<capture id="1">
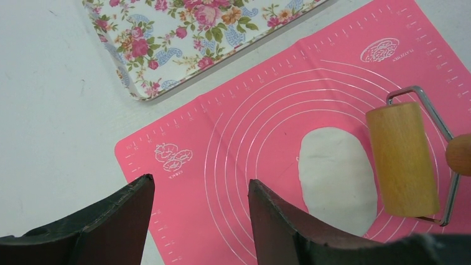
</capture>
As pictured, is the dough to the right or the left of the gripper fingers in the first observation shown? right
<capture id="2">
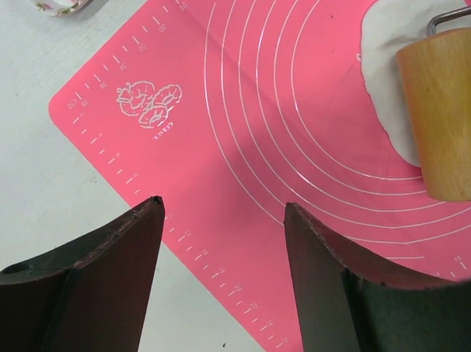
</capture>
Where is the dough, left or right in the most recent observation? right
